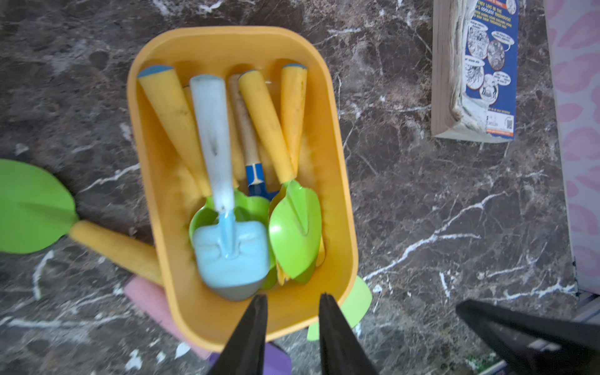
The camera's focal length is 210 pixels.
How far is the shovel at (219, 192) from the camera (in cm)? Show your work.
True size ≈ 19.6 cm
Opposite edges: (194, 77), (243, 299)
Apparent size = √((243 − 194)² + (299 − 77)²) = 227 px
Depth = focal length × true size / apparent size = 210 × 19.6 / 227 = 18.1 cm
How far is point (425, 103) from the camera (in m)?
0.30
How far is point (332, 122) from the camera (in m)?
0.19
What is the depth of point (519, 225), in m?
0.35
